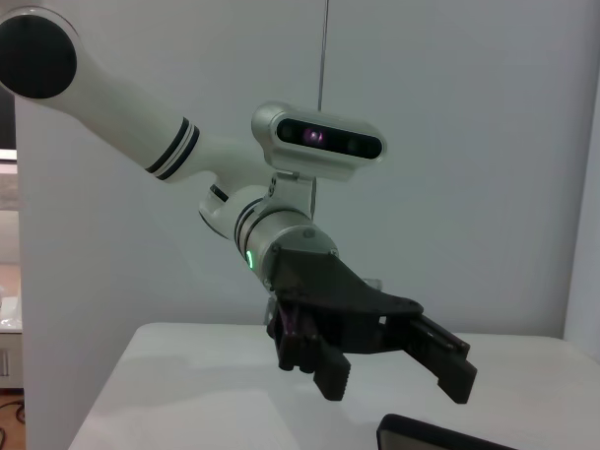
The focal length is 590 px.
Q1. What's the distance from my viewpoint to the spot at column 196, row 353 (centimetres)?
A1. It's roughly 69.7 cm from the lens.

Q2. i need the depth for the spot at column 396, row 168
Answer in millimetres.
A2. Its depth is about 778 mm.

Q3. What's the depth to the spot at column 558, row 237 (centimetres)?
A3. That's 80.2 cm.

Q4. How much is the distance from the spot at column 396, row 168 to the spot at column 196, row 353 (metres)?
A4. My estimate is 0.342 m.

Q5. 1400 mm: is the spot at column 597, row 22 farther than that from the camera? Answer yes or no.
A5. No

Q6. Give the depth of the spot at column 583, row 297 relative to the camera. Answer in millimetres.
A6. I'd say 775 mm.

